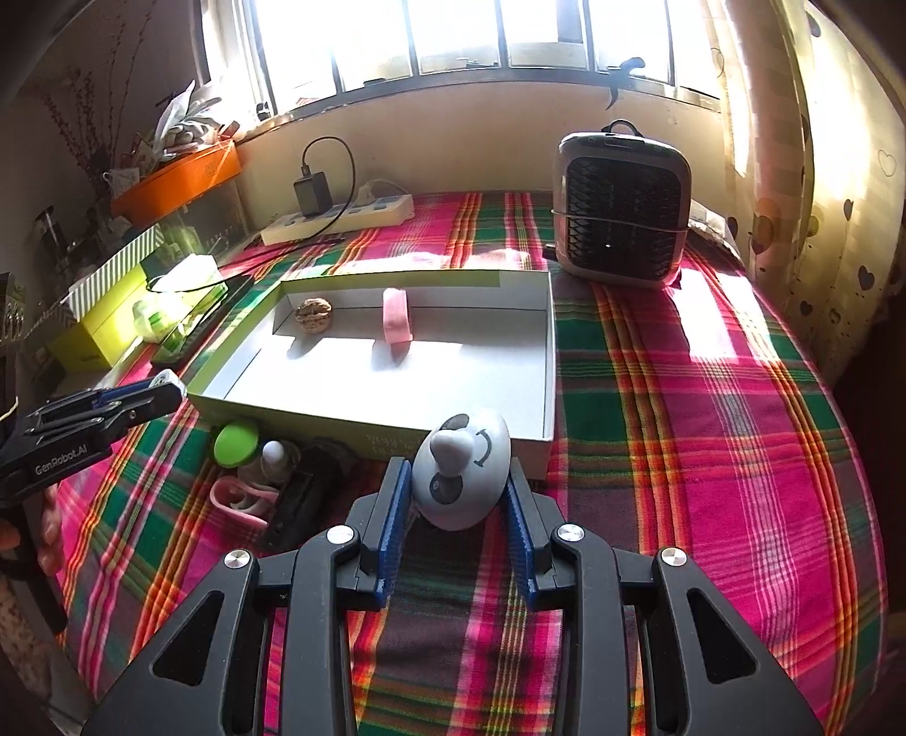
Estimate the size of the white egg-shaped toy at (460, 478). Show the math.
Physical size ≈ 3.9 cm
Edge pixels: (458, 530), (464, 413)
Size in pixels = √((464 - 458)² + (530 - 413)²) = 117 px
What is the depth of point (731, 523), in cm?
12.6
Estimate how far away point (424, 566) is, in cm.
14.4
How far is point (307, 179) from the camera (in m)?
0.431
